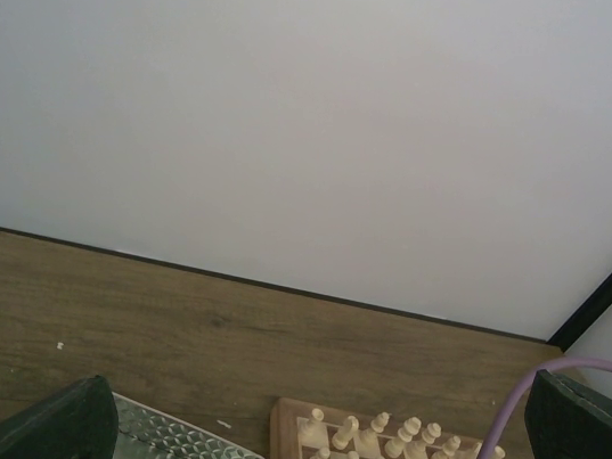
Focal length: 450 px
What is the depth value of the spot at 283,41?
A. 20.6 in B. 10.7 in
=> A.
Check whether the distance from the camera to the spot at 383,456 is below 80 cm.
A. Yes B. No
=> A.
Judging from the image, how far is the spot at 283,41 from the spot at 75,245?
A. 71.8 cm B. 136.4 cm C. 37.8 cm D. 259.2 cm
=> C.
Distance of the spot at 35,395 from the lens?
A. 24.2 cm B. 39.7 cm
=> B.
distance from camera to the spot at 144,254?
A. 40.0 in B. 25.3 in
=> B.
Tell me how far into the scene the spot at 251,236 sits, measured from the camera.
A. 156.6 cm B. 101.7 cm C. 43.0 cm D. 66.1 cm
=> D.
